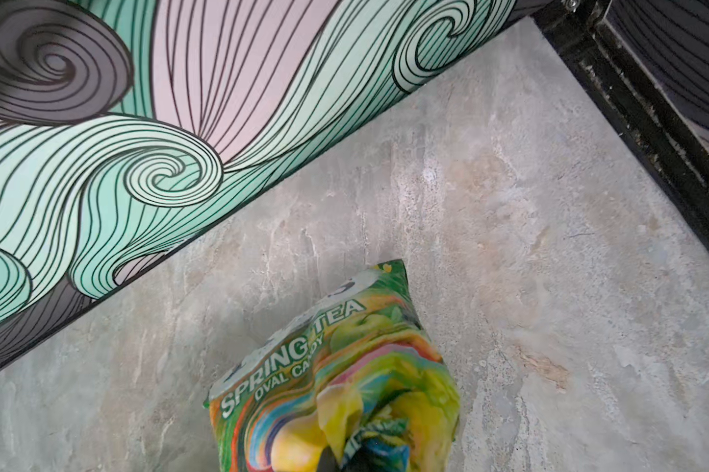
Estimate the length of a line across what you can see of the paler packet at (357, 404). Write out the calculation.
Actual size ~ 9.1 cm
Edge pixels: (220, 462), (446, 368)
Apparent size = sqrt((446 - 220)**2 + (462 - 368)**2) = 245 px
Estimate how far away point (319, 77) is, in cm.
34.4
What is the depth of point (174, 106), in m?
0.313
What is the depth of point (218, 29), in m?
0.268
